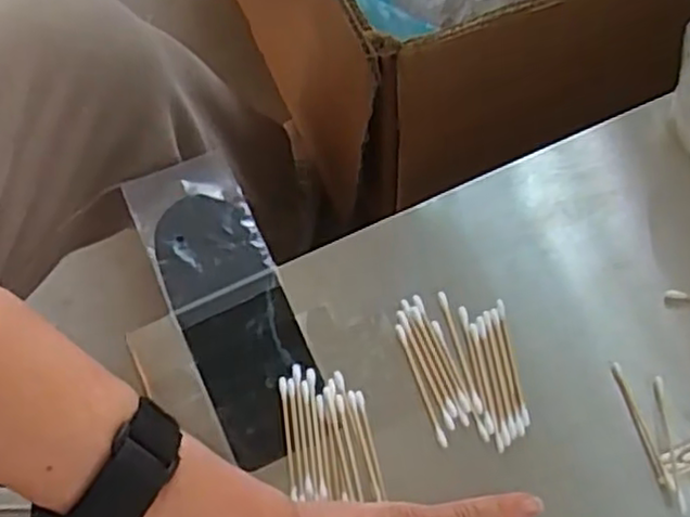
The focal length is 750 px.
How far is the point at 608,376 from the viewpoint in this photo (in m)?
0.418

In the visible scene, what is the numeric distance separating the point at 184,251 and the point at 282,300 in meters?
0.066

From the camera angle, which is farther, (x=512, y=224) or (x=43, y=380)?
(x=512, y=224)

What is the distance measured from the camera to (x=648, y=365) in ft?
1.373

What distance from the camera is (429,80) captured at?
0.582 m

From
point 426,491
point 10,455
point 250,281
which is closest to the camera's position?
point 10,455

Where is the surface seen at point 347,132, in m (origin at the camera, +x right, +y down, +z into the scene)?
(0.004, -0.168, 0.996)

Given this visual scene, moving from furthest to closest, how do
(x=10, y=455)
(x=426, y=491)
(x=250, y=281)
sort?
(x=250, y=281) > (x=426, y=491) > (x=10, y=455)

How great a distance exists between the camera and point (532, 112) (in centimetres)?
65.2

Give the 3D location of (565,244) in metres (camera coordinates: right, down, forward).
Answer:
(0.133, -0.008, 0.448)

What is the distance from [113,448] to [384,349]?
0.590ft

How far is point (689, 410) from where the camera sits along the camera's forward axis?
0.409m

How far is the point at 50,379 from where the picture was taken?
272 mm

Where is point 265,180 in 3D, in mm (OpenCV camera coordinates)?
(-77, -75, 721)

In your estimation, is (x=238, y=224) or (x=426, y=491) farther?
(x=238, y=224)

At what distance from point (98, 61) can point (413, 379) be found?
10.86 inches

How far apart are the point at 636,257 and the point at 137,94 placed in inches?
12.94

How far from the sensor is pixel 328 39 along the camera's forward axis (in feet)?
3.106

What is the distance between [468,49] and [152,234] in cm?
28.7

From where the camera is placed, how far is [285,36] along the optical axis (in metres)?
0.961

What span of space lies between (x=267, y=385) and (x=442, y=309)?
109 millimetres

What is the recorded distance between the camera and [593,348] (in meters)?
0.423

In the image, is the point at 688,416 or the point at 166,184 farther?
the point at 166,184
